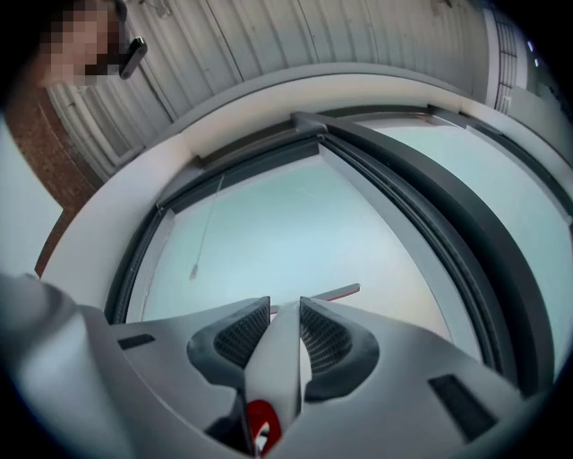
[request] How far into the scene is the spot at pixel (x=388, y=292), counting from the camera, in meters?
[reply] 0.183 m
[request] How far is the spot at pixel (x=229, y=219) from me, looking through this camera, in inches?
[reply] 16.8 in
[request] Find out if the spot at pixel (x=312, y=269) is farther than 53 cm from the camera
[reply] no
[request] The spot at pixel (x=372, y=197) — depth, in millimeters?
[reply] 280 mm
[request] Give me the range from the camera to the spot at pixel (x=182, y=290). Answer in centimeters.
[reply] 30.5 cm
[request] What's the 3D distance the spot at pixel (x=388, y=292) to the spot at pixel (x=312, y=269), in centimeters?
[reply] 14.0 cm
